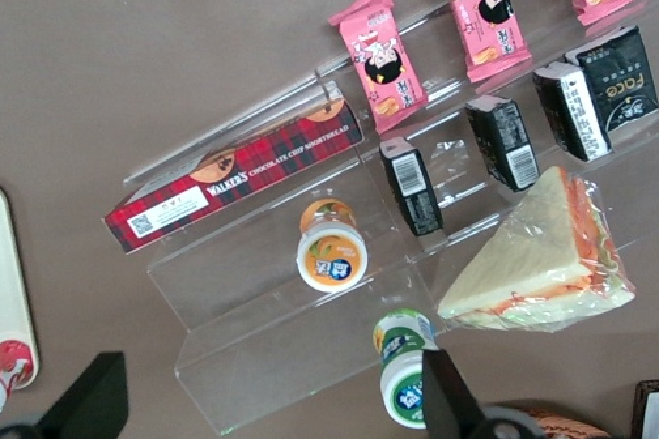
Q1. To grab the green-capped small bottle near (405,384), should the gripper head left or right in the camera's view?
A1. Right.

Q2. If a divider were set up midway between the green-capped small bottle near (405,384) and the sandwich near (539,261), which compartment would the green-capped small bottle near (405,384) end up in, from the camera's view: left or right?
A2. Left.

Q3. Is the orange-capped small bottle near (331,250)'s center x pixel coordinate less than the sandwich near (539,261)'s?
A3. Yes.

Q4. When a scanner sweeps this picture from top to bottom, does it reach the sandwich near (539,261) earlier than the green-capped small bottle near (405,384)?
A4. Yes.

